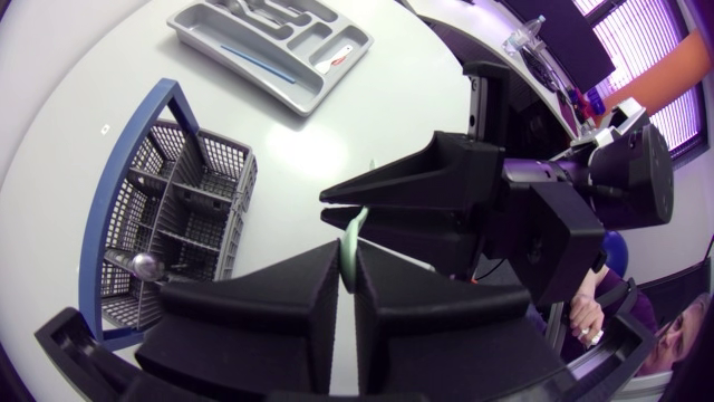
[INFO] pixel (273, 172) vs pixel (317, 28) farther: Pixel (317, 28).
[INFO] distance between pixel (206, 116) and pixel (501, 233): 41.2 cm.
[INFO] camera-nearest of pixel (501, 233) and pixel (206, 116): Pixel (501, 233).
